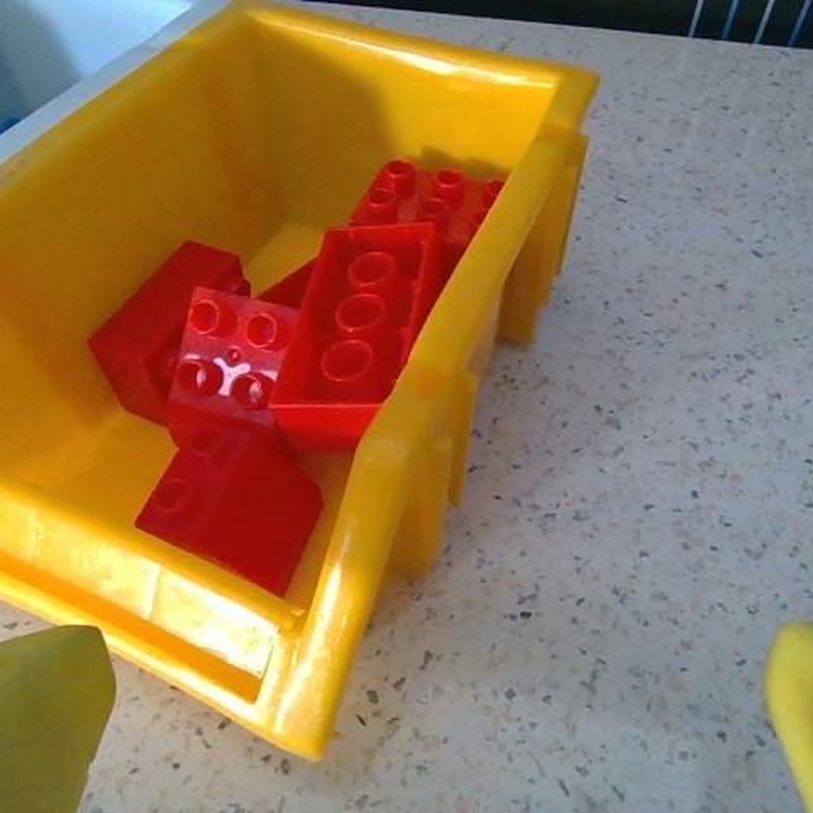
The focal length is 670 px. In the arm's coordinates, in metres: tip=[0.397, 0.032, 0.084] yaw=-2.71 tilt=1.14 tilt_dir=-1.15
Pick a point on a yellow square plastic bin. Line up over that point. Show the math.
Yellow square plastic bin: pixel (237, 136)
Where the gripper would land: (429, 767)
Gap right in the image: about -0.062 m
Gap up in the image: about 0.175 m
Image right, in the arm's axes = (cos(yaw), sin(yaw)) = (cos(-2.71), sin(-2.71)) = (-0.908, -0.418)
Image up, in the arm's axes = (-sin(yaw), cos(yaw)) = (0.418, -0.908)
Move = gap right * image right + gap up * image up = -0.062 * (-0.908, -0.418) + 0.175 * (0.418, -0.908) = (0.129, -0.133) m
New position = tip + move = (0.397, 0.032) + (0.129, -0.133) = (0.526, -0.101) m
Length of the move = sqrt(0.129^2 + (-0.133)^2) = 0.185 m
Already lined up (within 0.02 m)? 0.185 >= 0.02, so no
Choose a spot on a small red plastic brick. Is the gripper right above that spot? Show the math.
Small red plastic brick: pixel (232, 500)
Where the gripper would land: (429, 767)
Gap right in the image: about -0.047 m
Gap up in the image: about 0.053 m
Image right, in the arm's axes = (cos(yaw), sin(yaw)) = (cos(-2.71), sin(-2.71)) = (-0.908, -0.418)
Image up, in the arm's axes = (-sin(yaw), cos(yaw)) = (0.418, -0.908)
Move = gap right * image right + gap up * image up = -0.047 * (-0.908, -0.418) + 0.053 * (0.418, -0.908) = (0.065, -0.028) m
New position = tip + move = (0.397, 0.032) + (0.065, -0.028) = (0.462, 0.004) m
Length of the move = sqrt(0.065^2 + (-0.028)^2) = 0.071 m
Lined up (within 0.02 m)? 0.071 >= 0.02, so no
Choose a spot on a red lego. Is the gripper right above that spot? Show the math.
Red lego: pixel (376, 280)
Where the gripper would land: (429, 767)
Gap right in the image: about -0.014 m
Gap up in the image: about 0.103 m
Image right, in the arm's axes = (cos(yaw), sin(yaw)) = (cos(-2.71), sin(-2.71)) = (-0.908, -0.418)
Image up, in the arm's axes = (-sin(yaw), cos(yaw)) = (0.418, -0.908)
Move = gap right * image right + gap up * image up = -0.014 * (-0.908, -0.418) + 0.103 * (0.418, -0.908) = (0.056, -0.088) m
New position = tip + move = (0.397, 0.032) + (0.056, -0.088) = (0.453, -0.056) m
Length of the move = sqrt(0.056^2 + (-0.088)^2) = 0.104 m
Lined up (within 0.02 m)? 0.104 >= 0.02, so no
